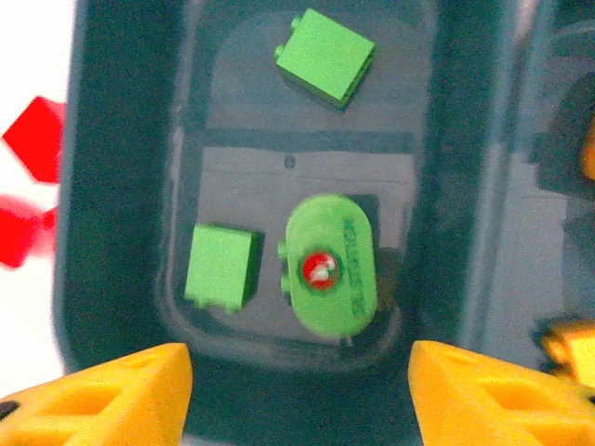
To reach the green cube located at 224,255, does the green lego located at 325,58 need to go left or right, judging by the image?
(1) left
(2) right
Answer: 1
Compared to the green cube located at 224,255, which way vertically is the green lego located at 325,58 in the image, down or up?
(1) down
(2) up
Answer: 2
